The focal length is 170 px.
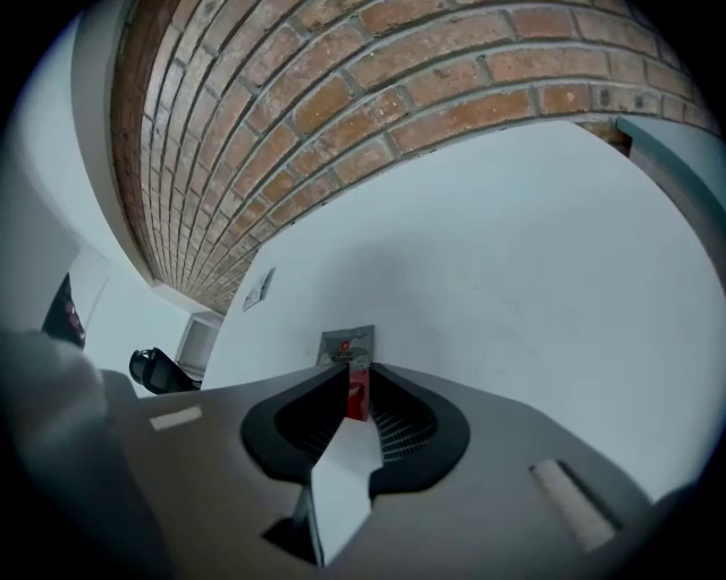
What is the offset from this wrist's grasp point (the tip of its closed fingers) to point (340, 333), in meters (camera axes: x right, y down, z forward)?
(-0.013, -0.008, 0.047)

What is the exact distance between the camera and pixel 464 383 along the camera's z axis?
8.4 centimetres

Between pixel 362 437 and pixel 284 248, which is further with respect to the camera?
pixel 284 248

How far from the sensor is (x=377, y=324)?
139mm

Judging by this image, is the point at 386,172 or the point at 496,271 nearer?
the point at 496,271

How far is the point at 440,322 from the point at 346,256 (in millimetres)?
138

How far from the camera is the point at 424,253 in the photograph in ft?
0.485

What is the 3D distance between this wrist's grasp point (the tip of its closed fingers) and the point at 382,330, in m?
0.039

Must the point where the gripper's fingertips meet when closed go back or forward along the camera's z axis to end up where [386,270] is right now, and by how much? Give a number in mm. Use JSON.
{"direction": "forward", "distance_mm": 56}

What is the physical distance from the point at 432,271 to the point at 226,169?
0.476m

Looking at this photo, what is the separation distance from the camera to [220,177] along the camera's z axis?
30.3cm

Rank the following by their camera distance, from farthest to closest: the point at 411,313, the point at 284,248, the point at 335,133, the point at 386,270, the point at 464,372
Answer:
the point at 284,248
the point at 335,133
the point at 386,270
the point at 411,313
the point at 464,372

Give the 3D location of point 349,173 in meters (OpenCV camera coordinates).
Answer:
(-0.023, -0.210, 0.289)

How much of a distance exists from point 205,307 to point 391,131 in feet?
9.611

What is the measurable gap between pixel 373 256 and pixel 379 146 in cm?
20.7

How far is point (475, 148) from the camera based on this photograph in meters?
0.177

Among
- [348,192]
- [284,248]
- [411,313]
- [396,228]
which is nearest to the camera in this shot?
[411,313]

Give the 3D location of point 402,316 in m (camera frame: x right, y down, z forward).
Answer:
(0.031, 0.025, 0.130)

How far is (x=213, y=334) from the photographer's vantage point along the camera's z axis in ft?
6.731

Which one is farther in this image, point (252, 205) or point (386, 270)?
point (252, 205)

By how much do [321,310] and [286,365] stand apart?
0.075 meters

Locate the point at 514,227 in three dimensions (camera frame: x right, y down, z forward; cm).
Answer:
(12.5, -4.7, 10.8)

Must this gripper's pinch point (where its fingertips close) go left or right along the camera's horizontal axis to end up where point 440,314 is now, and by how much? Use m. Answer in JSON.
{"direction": "right", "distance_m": 0.063}

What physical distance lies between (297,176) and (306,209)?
0.277 ft

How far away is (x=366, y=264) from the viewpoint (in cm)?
18.2

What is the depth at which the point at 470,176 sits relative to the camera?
0.526 feet

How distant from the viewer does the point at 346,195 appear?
0.316m
